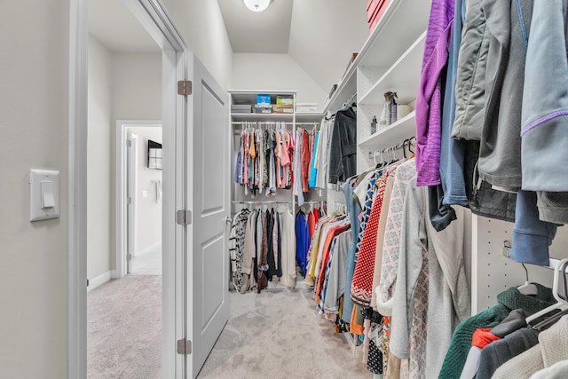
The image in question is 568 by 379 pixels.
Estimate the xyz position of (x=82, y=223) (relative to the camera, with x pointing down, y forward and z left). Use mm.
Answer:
(98, 805, 585)

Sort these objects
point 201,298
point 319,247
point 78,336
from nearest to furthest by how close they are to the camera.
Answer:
point 78,336 < point 201,298 < point 319,247

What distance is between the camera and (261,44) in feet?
11.3

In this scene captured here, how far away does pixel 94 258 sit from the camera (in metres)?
3.26

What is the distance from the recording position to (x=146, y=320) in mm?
2434

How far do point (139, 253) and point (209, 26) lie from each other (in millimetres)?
3840

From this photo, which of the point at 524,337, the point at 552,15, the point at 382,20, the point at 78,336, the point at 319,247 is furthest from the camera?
the point at 319,247

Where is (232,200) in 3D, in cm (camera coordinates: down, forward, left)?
(13, 339, 62)

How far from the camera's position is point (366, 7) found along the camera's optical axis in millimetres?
1791

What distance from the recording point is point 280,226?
123 inches

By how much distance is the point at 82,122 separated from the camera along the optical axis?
79cm

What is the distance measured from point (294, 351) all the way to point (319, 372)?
26cm

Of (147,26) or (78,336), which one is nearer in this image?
(78,336)

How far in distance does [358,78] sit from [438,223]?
4.53ft

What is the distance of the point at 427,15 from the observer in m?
1.30

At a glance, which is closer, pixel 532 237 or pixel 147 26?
pixel 532 237

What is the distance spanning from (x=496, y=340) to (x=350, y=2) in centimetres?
220

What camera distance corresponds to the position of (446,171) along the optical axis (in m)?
0.67

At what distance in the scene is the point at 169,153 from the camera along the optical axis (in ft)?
5.29

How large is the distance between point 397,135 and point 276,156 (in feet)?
5.72

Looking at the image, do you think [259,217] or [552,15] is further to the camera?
[259,217]

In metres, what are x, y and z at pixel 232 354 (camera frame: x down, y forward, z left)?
(1.14, 1.91, 0.35)

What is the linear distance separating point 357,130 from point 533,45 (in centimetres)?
149
